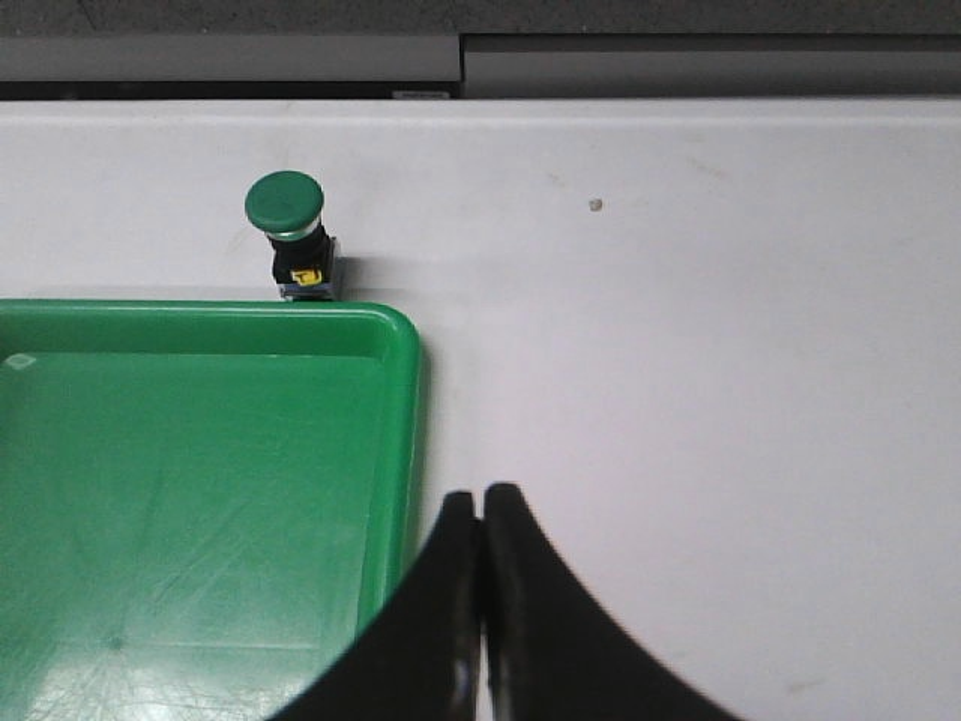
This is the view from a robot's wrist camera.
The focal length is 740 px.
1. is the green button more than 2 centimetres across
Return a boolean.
true
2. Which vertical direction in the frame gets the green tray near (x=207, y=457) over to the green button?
up
